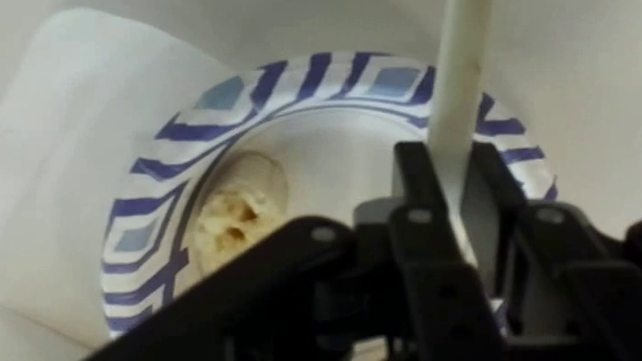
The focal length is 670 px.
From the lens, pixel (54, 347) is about 25.9 centimeters away.
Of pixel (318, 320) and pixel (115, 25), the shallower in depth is pixel (318, 320).
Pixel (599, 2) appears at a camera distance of 23.3 centimeters.
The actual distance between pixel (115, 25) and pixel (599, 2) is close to 16.6 centimeters.
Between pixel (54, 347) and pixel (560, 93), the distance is 21.0 centimeters.
